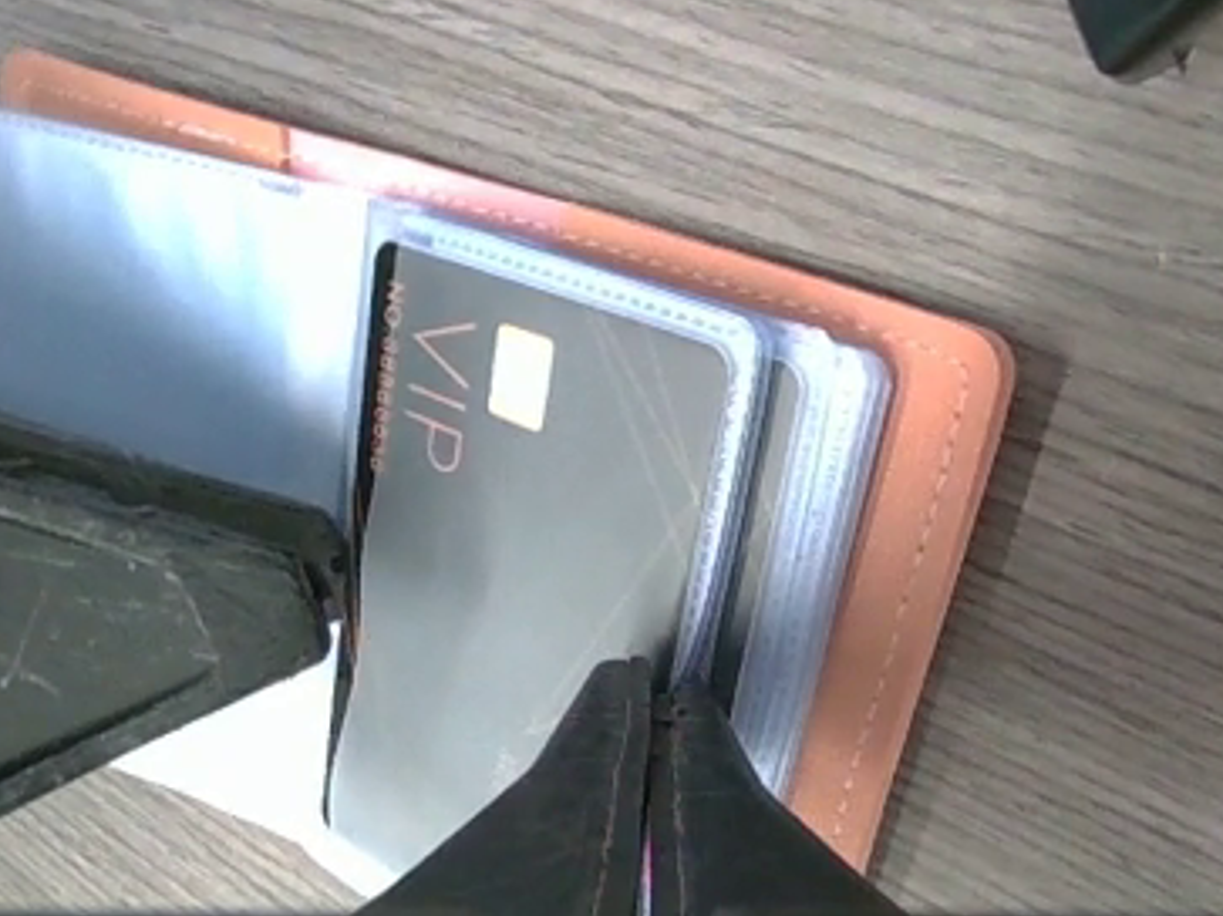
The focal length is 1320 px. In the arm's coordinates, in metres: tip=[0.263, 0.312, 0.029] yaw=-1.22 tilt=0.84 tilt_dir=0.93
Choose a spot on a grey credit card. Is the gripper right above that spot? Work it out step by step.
Grey credit card: at (557, 426)
Going straight down, the gripper lands at: (713, 670)
Error right in the picture ≈ -0.014 m
Error up in the picture ≈ 0.031 m
Picture right, in the arm's axes = (cos(yaw), sin(yaw)) = (cos(-1.22), sin(-1.22)) = (0.344, -0.939)
Picture up, in the arm's axes = (-sin(yaw), cos(yaw)) = (0.939, 0.344)
Move = error right × picture right + error up × picture up = -0.014 × (0.344, -0.939) + 0.031 × (0.939, 0.344) = (0.024, 0.024) m
Goal = tip + move = (0.263, 0.312) + (0.024, 0.024) = (0.287, 0.336) m
Length of the move = √(0.024² + 0.024²) = 0.034 m
Lined up (within 0.02 m)? 0.034 ≥ 0.02, so no
